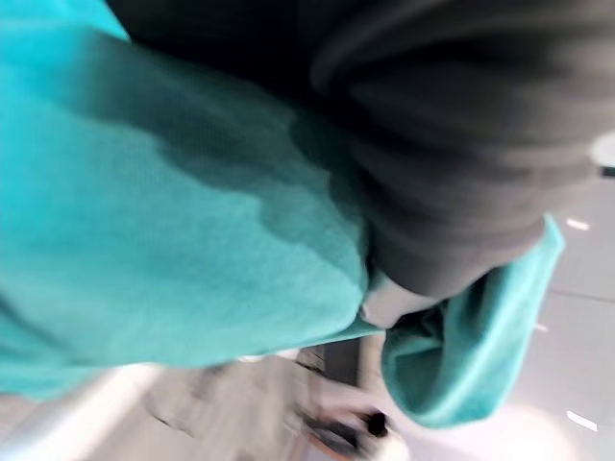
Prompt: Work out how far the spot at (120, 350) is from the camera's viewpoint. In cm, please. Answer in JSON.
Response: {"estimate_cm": 8.8}

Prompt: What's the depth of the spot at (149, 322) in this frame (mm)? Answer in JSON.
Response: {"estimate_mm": 82}

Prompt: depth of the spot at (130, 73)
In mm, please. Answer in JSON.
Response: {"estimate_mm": 71}

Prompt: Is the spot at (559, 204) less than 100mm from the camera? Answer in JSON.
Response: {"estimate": true}

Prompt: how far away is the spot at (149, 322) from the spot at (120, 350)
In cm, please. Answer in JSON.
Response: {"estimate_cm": 1.7}

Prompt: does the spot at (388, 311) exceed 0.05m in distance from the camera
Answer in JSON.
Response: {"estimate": true}

